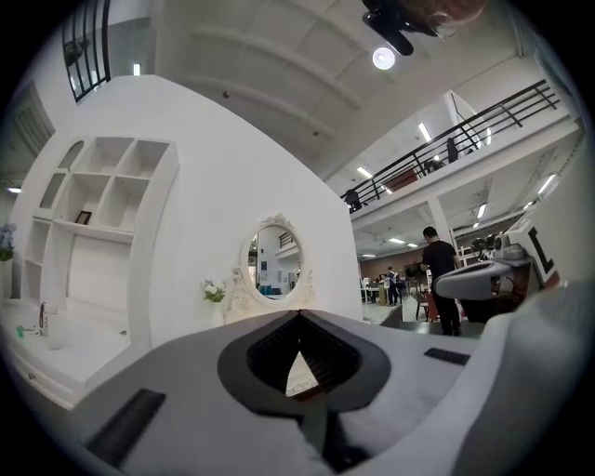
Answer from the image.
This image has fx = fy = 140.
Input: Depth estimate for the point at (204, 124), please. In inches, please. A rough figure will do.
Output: 39
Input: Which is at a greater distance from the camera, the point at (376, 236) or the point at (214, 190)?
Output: point at (376, 236)
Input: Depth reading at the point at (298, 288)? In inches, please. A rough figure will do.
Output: 42
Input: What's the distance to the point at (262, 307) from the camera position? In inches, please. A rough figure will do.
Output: 35
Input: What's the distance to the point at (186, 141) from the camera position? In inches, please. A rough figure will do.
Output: 34
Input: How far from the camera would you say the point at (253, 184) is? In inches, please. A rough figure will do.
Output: 44
